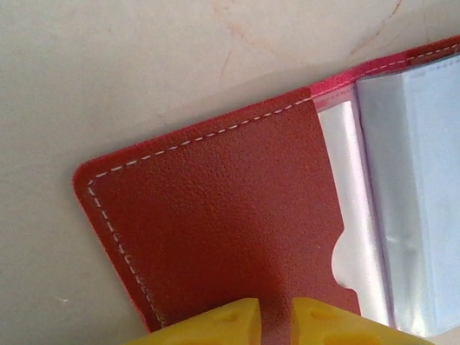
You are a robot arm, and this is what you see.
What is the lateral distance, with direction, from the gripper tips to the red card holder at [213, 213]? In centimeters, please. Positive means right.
-1.5
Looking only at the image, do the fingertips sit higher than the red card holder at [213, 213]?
no
